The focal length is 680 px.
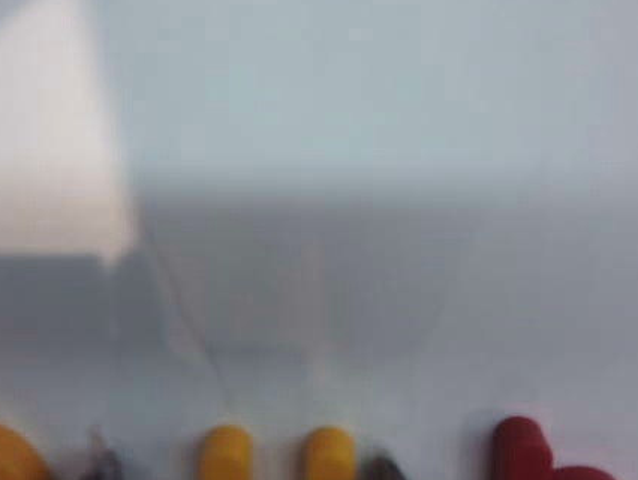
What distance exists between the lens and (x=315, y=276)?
93 mm

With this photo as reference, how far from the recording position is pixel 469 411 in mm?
101

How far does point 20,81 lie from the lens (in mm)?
83

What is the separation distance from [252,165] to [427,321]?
0.107 feet

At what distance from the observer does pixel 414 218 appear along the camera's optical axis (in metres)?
0.090

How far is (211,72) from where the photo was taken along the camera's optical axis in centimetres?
8.3

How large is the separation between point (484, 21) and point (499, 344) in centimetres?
4.4

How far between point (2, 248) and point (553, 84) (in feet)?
0.244

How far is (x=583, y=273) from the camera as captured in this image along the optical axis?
0.093 m

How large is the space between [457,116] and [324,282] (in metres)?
0.028

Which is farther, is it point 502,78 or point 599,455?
point 599,455

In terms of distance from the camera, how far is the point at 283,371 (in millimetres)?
98

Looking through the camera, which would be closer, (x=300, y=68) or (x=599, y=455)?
(x=300, y=68)

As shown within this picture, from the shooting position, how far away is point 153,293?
0.094 m

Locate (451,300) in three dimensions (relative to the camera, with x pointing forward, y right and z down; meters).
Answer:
(0.094, 0.018, 0.008)

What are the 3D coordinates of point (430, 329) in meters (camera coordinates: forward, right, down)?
(0.096, 0.016, 0.012)

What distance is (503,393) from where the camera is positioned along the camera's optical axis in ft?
0.328

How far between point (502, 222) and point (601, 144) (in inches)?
0.61

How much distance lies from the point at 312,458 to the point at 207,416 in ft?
0.054

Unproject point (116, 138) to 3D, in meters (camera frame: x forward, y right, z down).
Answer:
(0.086, -0.026, -0.013)
